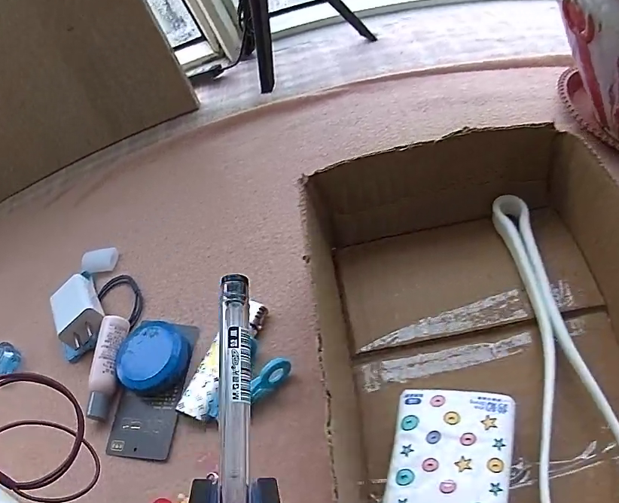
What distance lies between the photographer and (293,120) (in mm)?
420

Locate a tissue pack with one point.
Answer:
(446, 476)

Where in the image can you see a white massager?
(548, 380)

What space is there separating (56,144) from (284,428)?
1.497ft

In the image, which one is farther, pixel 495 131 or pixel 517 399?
pixel 495 131

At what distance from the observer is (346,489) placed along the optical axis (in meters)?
0.156

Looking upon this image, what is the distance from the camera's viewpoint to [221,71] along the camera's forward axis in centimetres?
52.4

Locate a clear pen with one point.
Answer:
[236,378]

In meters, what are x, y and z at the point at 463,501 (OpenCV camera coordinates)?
(0.065, 0.093, 0.158)

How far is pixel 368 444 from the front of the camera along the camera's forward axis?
8.42 inches

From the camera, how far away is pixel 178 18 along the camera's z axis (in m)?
0.554

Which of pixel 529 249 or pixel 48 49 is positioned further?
pixel 48 49

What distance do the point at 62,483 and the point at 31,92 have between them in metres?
0.436

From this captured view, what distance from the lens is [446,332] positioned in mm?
242

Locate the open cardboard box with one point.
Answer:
[321,272]

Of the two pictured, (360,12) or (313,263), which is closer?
(313,263)

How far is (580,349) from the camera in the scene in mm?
218

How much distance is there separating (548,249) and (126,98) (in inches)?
17.32

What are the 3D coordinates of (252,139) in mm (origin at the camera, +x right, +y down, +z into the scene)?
(-48, -104, 417)

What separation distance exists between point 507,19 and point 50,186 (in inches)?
23.18

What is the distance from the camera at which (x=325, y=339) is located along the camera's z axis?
0.653 feet
